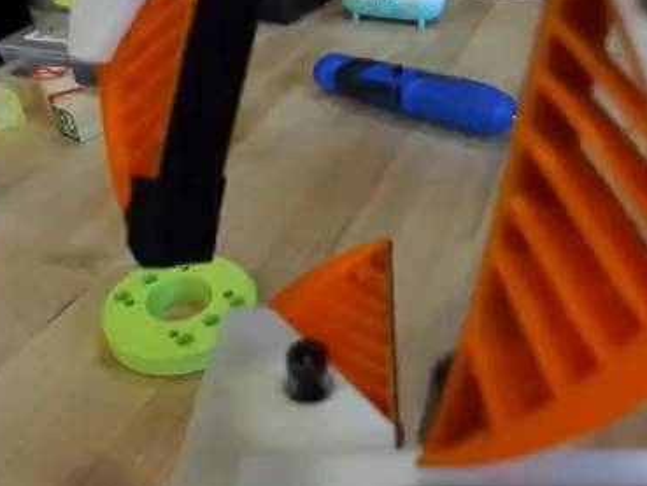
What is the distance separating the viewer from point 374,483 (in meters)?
0.104

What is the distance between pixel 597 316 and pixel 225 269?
33.9cm

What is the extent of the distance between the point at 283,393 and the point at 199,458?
0.028 meters

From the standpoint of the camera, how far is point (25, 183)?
53.4 cm

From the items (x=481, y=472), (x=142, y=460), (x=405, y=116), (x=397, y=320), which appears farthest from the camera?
(x=405, y=116)

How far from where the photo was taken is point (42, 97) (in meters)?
0.657

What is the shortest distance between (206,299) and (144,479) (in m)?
0.119

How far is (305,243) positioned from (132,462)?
188 mm

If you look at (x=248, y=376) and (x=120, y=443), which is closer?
(x=248, y=376)

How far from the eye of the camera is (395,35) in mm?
765

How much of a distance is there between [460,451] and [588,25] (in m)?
0.075

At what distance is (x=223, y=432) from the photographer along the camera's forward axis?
0.104 m

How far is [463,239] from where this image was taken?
0.454 metres

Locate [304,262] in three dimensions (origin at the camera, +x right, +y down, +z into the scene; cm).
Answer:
(-1.2, 1.3, 44.2)

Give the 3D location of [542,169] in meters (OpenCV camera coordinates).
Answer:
(0.033, -0.011, 0.093)

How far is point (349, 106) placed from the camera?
24.50 inches

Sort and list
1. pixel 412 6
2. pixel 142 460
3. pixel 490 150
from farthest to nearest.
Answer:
pixel 412 6 → pixel 490 150 → pixel 142 460

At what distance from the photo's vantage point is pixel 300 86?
66.1 cm

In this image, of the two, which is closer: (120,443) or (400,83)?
(120,443)

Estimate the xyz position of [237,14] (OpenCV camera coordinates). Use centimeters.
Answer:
(-2.3, -6.2, 17.7)

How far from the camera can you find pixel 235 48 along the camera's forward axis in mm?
180

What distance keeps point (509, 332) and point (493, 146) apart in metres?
0.477

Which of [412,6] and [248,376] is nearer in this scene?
[248,376]
